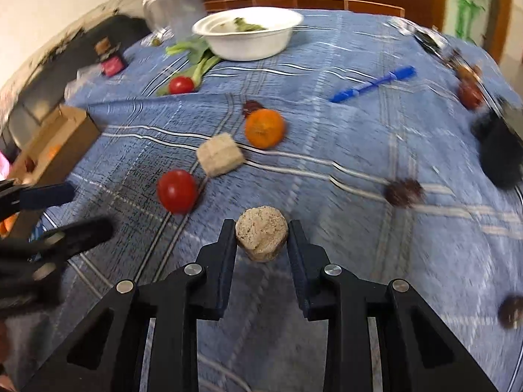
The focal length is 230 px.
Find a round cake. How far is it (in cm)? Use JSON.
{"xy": [262, 238], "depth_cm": 10.9}
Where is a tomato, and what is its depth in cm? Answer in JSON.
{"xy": [176, 190], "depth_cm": 15.0}
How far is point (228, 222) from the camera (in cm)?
11.6
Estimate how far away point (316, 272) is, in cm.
7.8
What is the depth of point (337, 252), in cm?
12.5
